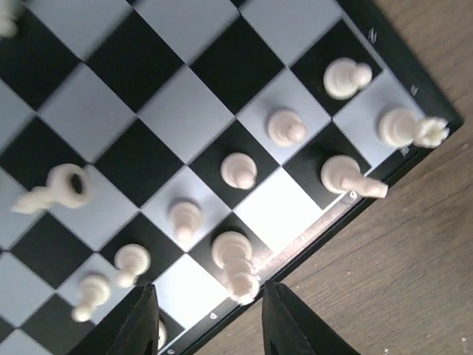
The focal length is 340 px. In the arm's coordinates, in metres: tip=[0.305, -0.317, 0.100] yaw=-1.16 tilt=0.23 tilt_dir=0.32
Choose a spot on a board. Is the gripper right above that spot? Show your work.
Board: at (135, 78)
Spot straight below the gripper: (207, 222)
Gap right in the picture ~ -0.031 m
Gap up in the picture ~ 0.067 m
Picture right, in the arm's axes = (cos(yaw), sin(yaw)) = (cos(-1.16), sin(-1.16)) = (0.399, -0.917)
Picture up, in the arm's axes = (-sin(yaw), cos(yaw)) = (0.917, 0.399)
Move = gap right * picture right + gap up * picture up = -0.031 * (0.399, -0.917) + 0.067 * (0.917, 0.399) = (0.049, 0.055) m
New position = tip + move = (0.305, -0.317) + (0.049, 0.055) = (0.354, -0.262) m
Distance to move = sqrt(0.049**2 + 0.055**2) = 0.074 m
Lined up (within 0.02 m)? 0.074 >= 0.02, so no
